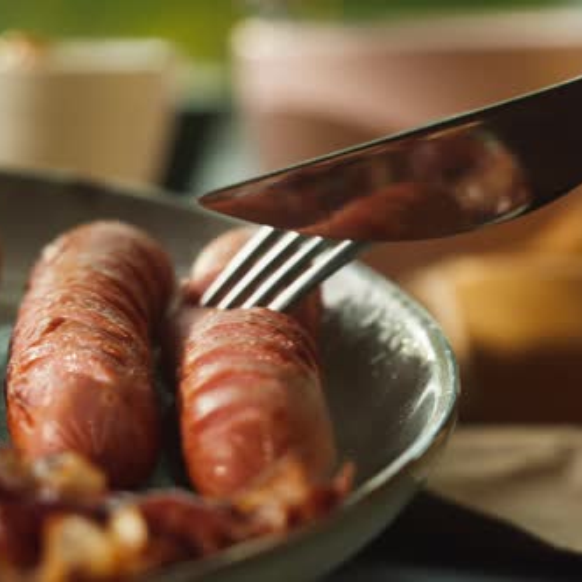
Measured from the camera, the metal fork is 44.0 centimeters away.
Measured from the camera, the browned sausage near (248, 386) is 37.1 centimeters away.
Measured from the camera, the fork tine near (316, 274) is 44.0 centimeters away.
Measured from the camera, the point at (132, 468) is 37.6 centimeters away.
